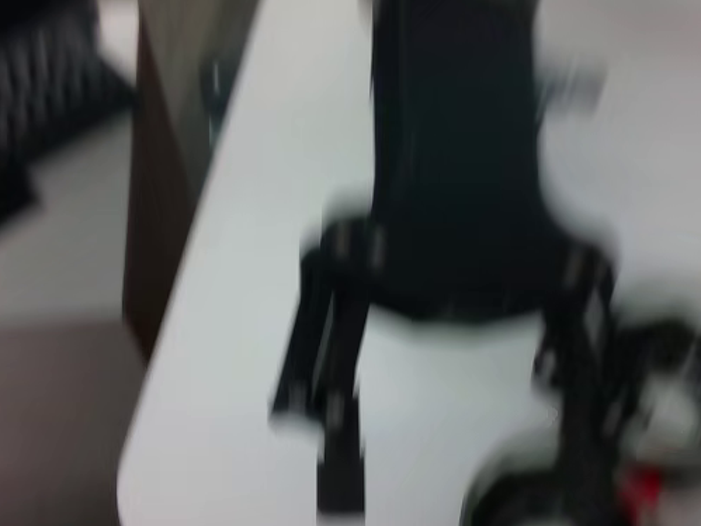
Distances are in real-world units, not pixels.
The vector from point (420,42) to point (152,286) has a length of 0.568 metres.
The segment joining point (257,40) and point (677,289) has a length of 0.283 metres.
From where the picture was taken, point (240,26) is about 1.617 metres away.
The distance from the camera to point (219,391) is 0.401 metres.
Going straight from point (340,6) to point (240,26) covers 1.136 metres.
Between point (340,6) and point (420,42), the one that lies farther from the camera is point (340,6).
Compared with point (677,289), point (152,286) is farther from the lens by 0.365 metres.
Point (257,40) lies at roughly 0.523 metres from the camera.
